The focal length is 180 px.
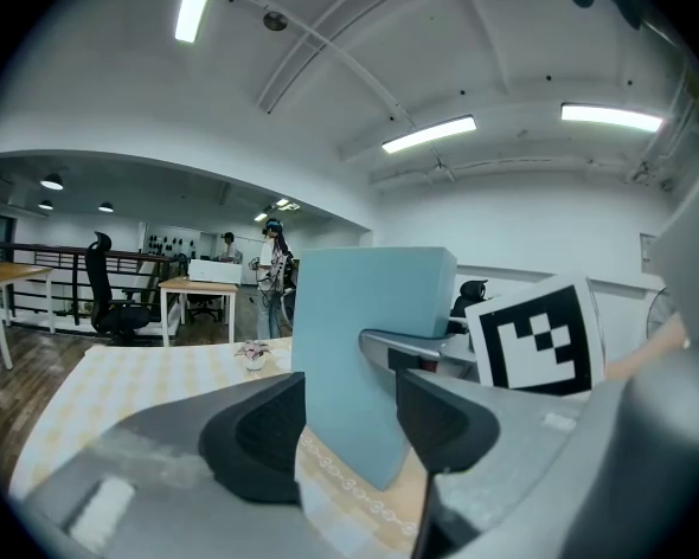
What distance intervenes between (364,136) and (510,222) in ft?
8.941

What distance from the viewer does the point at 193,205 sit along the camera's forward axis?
15.567 ft

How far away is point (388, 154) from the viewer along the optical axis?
284.6 cm

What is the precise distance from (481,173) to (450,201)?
74.6cm

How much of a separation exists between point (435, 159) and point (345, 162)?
163.9cm

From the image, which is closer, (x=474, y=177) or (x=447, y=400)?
(x=447, y=400)

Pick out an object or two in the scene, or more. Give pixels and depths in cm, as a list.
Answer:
- blue box [337, 341]: 20.6 cm

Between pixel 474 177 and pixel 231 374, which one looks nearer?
pixel 231 374

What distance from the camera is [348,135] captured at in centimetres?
264.3

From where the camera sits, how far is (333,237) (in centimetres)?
491.6

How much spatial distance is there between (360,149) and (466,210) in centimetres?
205.2

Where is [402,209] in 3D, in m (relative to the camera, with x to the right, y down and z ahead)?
(1.073, -1.446, 3.453)

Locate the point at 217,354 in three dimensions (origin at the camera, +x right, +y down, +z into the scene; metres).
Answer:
(-0.400, 0.225, 0.445)

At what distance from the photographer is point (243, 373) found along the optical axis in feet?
1.285

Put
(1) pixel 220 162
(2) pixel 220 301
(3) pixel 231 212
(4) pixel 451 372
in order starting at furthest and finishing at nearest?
(3) pixel 231 212, (2) pixel 220 301, (1) pixel 220 162, (4) pixel 451 372

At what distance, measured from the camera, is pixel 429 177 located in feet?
9.214

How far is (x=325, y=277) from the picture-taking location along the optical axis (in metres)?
0.230

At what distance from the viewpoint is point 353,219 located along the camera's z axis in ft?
11.225
